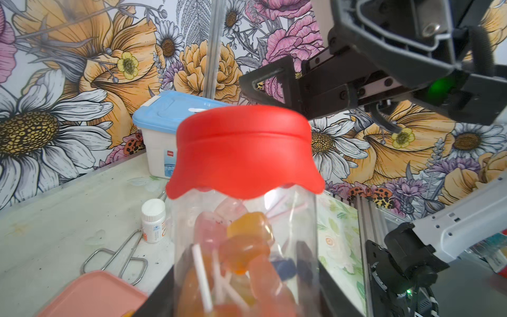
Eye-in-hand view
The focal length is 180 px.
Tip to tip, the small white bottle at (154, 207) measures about 9.0 cm.
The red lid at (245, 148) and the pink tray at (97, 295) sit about 39.5 cm from each other.
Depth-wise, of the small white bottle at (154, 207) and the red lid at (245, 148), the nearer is the red lid.
